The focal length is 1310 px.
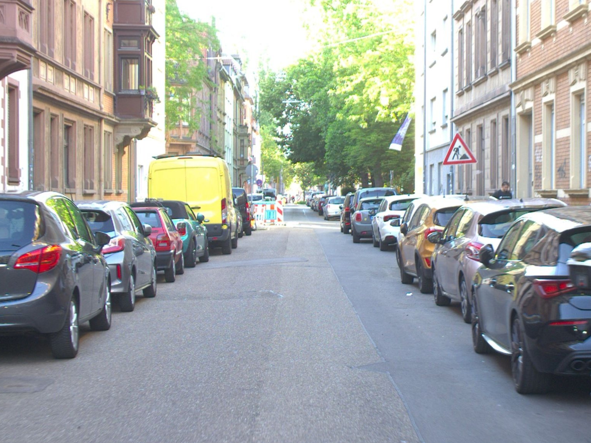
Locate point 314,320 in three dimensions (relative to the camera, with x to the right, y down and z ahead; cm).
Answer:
(23, 124, 1653)

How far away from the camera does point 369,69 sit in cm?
6977

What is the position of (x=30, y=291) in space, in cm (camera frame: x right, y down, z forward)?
(-238, 62, 1181)

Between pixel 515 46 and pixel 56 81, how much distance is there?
12403 millimetres

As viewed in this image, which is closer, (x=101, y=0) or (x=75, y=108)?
(x=75, y=108)

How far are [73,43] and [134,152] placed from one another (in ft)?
41.0

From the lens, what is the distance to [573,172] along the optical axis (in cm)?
2820

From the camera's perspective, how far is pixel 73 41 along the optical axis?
118 ft

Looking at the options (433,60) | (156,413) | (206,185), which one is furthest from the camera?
(433,60)

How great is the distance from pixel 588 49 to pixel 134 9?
2309 cm

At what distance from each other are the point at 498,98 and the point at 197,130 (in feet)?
139

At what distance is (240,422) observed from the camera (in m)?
9.18

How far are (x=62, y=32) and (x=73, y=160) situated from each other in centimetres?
346

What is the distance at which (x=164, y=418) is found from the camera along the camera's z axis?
9416 millimetres

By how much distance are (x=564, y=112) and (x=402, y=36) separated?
126 ft

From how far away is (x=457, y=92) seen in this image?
51.1 meters

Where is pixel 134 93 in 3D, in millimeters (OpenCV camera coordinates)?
(-5623, -4434, 46045)

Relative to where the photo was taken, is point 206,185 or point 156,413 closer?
point 156,413

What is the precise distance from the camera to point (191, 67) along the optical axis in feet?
232

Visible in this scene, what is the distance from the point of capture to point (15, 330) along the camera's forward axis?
11657 mm

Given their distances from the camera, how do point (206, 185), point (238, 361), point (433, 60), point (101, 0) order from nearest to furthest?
point (238, 361) < point (206, 185) < point (101, 0) < point (433, 60)

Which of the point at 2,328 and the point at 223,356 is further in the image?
the point at 223,356

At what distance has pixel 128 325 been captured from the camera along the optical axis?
641 inches
